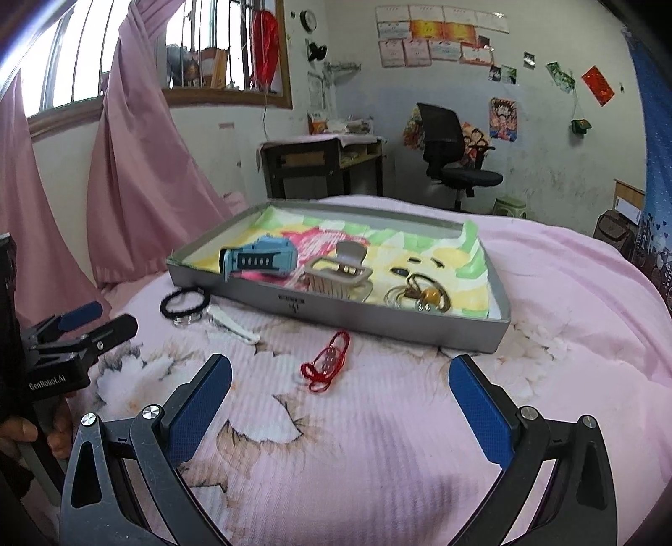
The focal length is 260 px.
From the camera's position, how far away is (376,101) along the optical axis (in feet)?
5.76

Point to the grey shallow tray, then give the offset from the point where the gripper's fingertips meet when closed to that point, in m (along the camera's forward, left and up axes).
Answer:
[441, 332], offset (0.060, -0.080, -0.002)

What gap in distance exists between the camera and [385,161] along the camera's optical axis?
79.56 inches

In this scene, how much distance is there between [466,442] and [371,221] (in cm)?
35.3

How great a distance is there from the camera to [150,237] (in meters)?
0.53

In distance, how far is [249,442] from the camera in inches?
4.73

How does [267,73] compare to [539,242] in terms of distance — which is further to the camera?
[267,73]

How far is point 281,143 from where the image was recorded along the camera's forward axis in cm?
102.8

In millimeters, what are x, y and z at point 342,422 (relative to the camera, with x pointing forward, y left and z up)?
(137, -2, -82)

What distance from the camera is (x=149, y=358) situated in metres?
0.16

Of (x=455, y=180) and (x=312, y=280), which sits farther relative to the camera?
(x=455, y=180)

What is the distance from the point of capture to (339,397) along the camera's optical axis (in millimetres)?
156

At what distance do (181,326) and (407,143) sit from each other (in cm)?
218.9

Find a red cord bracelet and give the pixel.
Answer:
(326, 366)

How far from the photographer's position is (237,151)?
3.132ft

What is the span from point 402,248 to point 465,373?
277mm

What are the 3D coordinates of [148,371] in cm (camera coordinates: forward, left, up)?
(14.7, 14.3, -6.6)

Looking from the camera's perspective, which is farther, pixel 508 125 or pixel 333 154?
pixel 508 125

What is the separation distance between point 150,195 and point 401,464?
71.4cm
